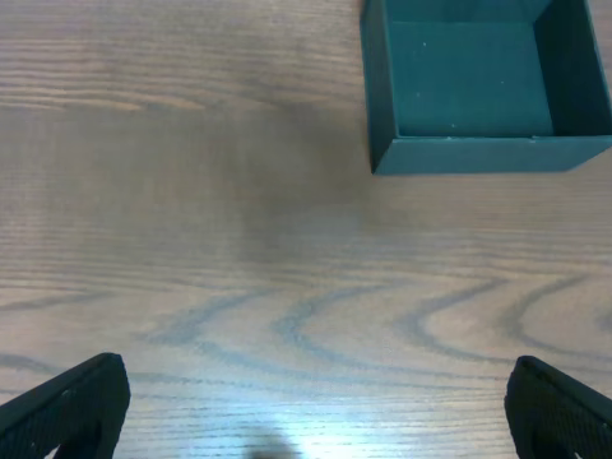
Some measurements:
the spot at (557, 29) camera range	41.2 centimetres
spatial distance the spot at (37, 330) to the spot at (33, 41)	28.9 centimetres
the spot at (198, 244) depth estimate	38.1 centimetres
